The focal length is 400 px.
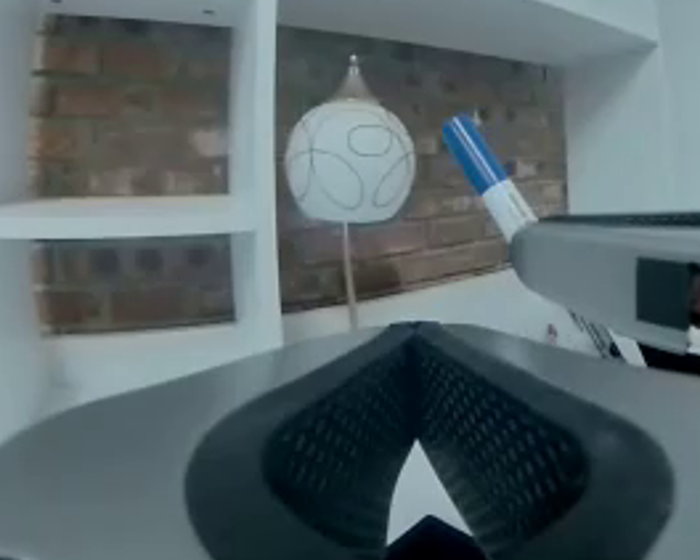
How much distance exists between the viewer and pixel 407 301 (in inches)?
26.64

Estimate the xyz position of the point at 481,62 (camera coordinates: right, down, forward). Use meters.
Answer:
(0.270, -0.436, 0.707)

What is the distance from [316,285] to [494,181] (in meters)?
0.545

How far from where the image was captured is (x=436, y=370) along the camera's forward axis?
10.7 centimetres

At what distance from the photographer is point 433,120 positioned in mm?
701

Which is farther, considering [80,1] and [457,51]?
[457,51]

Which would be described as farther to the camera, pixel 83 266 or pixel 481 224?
pixel 481 224

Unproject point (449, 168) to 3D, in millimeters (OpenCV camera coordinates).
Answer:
(191, -208, 739)

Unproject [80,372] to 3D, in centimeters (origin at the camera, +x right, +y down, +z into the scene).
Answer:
(-34.5, 14.0, 51.2)

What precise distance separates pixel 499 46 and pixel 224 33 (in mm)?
478

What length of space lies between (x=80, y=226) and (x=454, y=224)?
25.30 inches

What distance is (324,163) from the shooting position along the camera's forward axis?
345 mm

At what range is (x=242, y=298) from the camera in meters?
0.482

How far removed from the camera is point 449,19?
0.468 meters

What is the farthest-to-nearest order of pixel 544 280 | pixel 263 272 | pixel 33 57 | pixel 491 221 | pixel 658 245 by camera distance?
1. pixel 491 221
2. pixel 33 57
3. pixel 263 272
4. pixel 544 280
5. pixel 658 245

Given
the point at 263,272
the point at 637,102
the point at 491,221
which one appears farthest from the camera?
the point at 491,221

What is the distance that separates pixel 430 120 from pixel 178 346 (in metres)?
0.560

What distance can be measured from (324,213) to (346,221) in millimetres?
21

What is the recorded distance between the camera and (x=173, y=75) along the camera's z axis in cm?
52.0

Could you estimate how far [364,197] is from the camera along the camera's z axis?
1.177 ft

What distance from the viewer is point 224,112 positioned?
56.3cm

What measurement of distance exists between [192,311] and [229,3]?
44.2cm

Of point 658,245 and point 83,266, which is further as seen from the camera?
point 83,266
